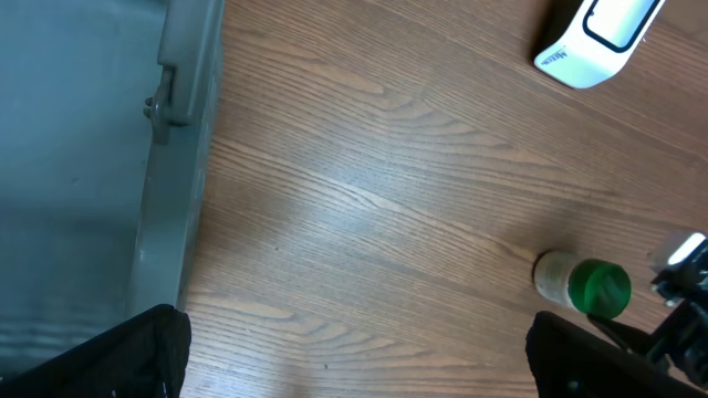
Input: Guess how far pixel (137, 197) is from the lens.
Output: about 37 centimeters
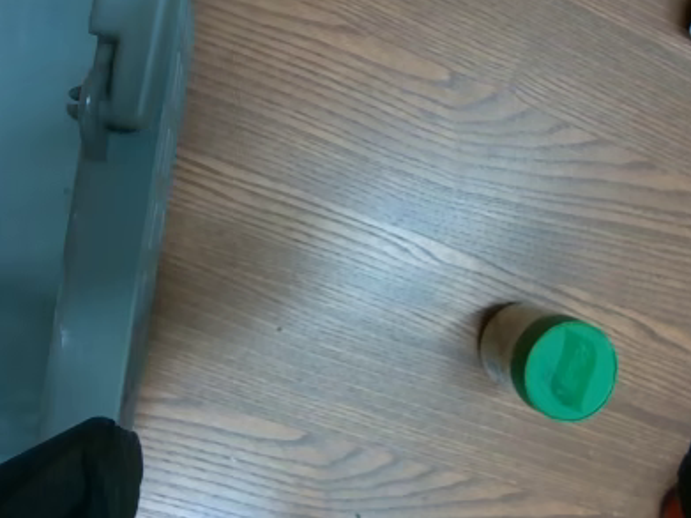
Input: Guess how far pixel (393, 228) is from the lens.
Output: about 42 centimeters
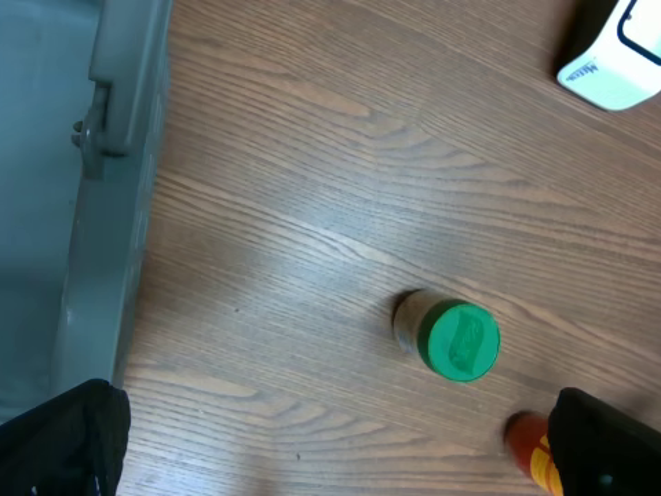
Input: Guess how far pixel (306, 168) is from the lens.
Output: about 42 centimeters
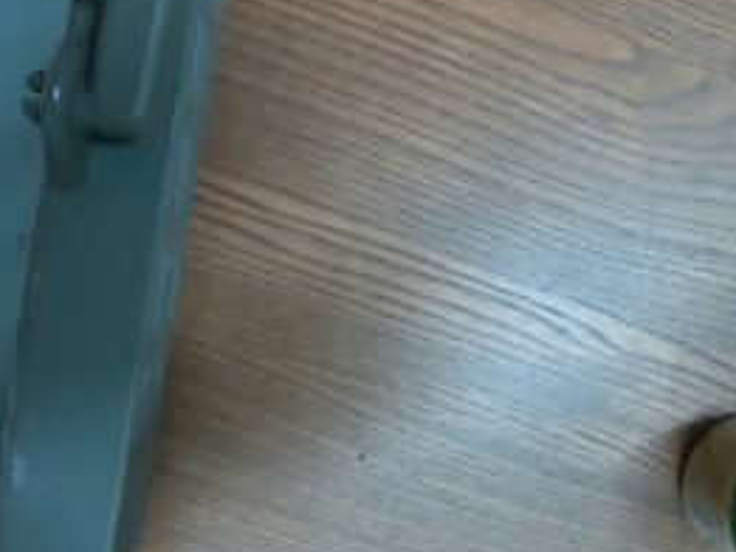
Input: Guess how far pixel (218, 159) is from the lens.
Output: about 41 centimeters
